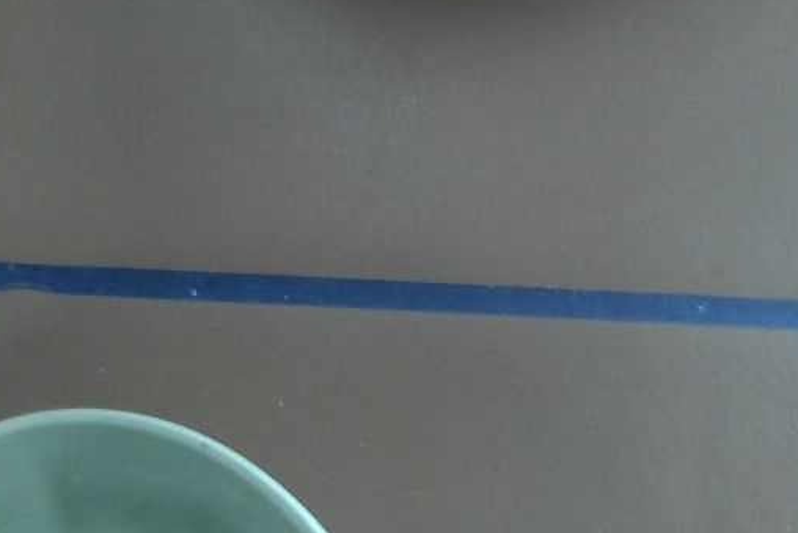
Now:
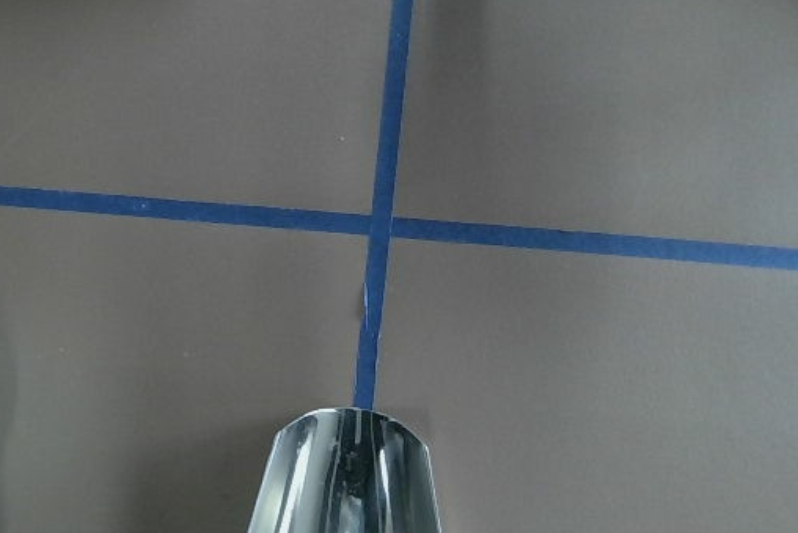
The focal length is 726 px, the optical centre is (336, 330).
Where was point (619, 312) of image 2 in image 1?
out of view
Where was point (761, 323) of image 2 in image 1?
out of view
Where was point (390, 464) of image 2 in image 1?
out of view
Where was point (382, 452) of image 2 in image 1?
out of view
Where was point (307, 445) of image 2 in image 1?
out of view
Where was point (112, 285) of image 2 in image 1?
[672, 429]
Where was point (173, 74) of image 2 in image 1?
[726, 115]
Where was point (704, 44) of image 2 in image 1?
out of view
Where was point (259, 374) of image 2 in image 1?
out of view
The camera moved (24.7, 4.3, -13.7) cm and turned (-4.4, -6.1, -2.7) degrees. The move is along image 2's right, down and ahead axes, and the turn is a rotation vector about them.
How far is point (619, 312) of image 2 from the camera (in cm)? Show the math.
Same point in image 1: out of view, so can't triangulate
Depth by eye ~ 34.5 cm
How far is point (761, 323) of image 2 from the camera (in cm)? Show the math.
Same point in image 1: out of view, so can't triangulate
Depth by eye ~ 34.1 cm
